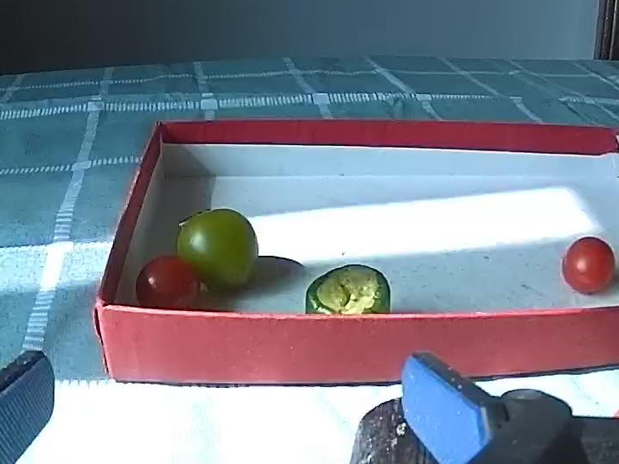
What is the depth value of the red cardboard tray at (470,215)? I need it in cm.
34.1 centimetres
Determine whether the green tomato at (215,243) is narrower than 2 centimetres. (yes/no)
No
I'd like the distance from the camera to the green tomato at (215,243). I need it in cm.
26.8 centimetres
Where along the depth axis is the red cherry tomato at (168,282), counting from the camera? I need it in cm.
25.1 centimetres
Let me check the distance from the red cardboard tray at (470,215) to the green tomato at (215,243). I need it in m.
0.158 metres
